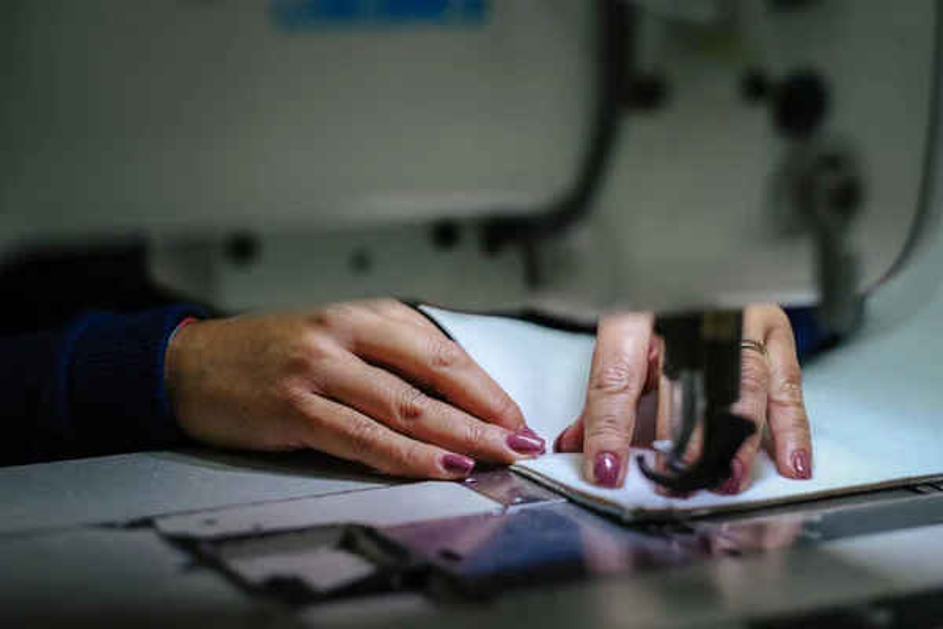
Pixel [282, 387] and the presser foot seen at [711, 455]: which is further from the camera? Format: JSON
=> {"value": "pixel [282, 387]"}
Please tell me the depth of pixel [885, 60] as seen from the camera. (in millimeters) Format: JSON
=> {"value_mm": 743}
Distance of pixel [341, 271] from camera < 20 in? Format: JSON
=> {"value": false}
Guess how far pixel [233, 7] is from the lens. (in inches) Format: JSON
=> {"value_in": 27.5}
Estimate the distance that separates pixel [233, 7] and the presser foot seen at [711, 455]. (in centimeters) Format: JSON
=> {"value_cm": 26.3}
